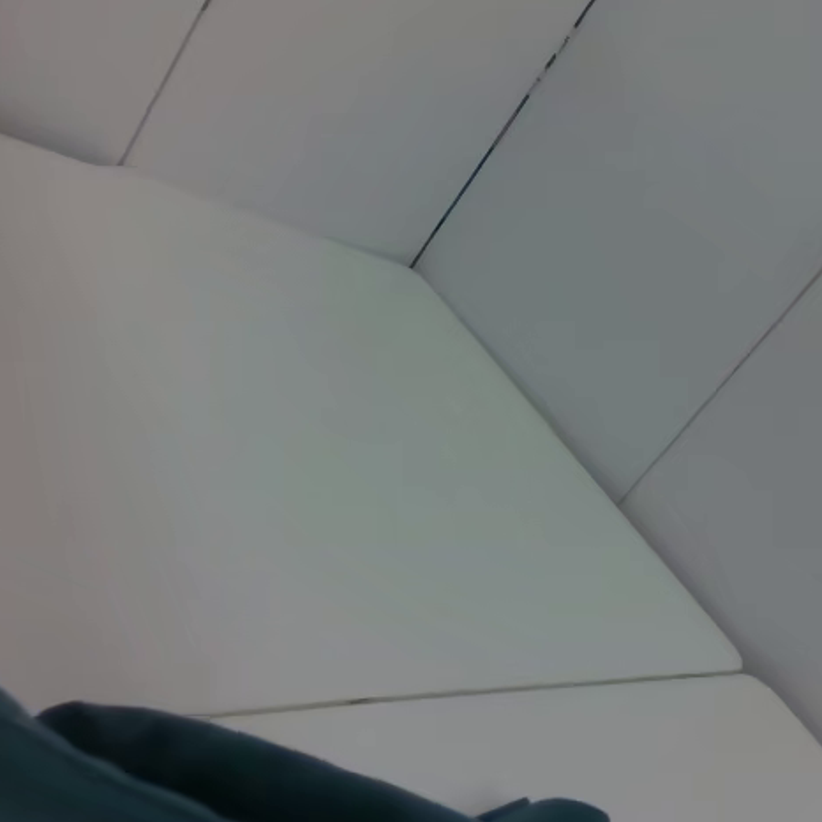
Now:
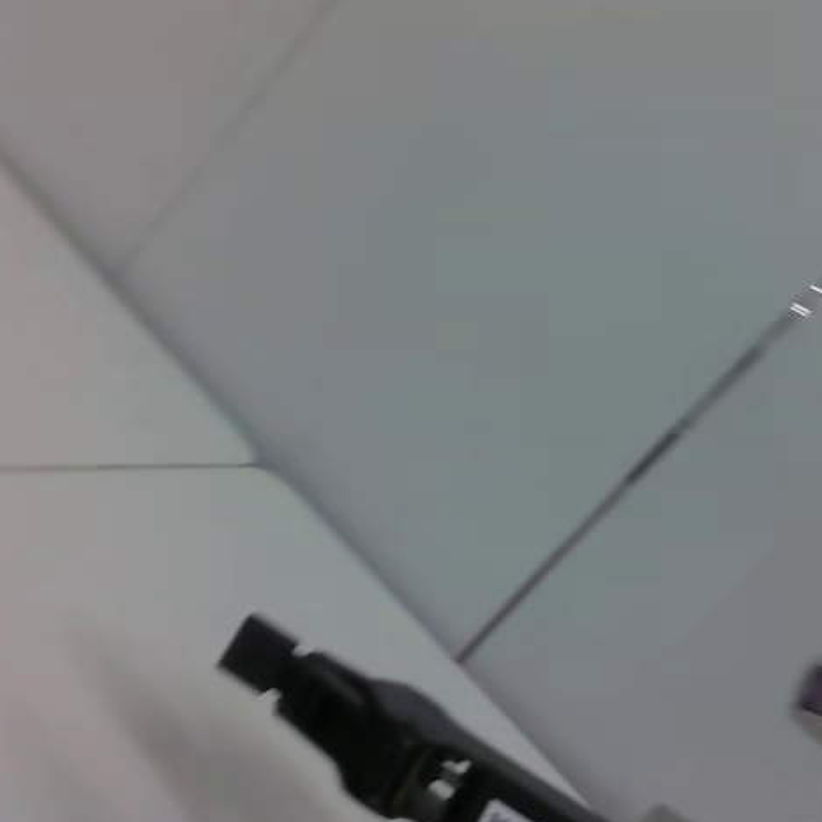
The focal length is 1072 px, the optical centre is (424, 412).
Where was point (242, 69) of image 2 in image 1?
[735, 345]
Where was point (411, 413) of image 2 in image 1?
out of view
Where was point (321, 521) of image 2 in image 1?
[800, 725]
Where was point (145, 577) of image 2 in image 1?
[680, 774]
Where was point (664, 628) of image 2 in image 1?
out of view
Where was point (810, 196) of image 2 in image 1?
out of view
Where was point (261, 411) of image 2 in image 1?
[746, 623]
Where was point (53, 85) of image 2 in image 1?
[583, 352]
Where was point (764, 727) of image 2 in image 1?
out of view
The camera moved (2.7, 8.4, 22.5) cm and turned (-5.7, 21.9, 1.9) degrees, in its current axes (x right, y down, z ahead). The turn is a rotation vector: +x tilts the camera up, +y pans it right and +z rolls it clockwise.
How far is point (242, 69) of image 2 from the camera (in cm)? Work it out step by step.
In image 1: (735, 345)
Lens distortion: small
Without the rotation = (735, 345) rotated by (5.7, -21.9, -1.9) degrees = (313, 237)
Parallax in y = 237 − 69 = 168 px
Pixels from centre = 237 − 412 = -175 px
Depth = (focal length × move down − pixels from centre × move ahead) / parallax = (1072 × 8.4 − (-175) × 22.5) / 168 = (9004.8 − (-3937.5)) / 168 = 12942.3 / 168 = 77.0 cm
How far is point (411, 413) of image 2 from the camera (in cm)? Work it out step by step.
In image 1: out of view, so can't triangulate
Estimated depth ≈ 73.1 cm
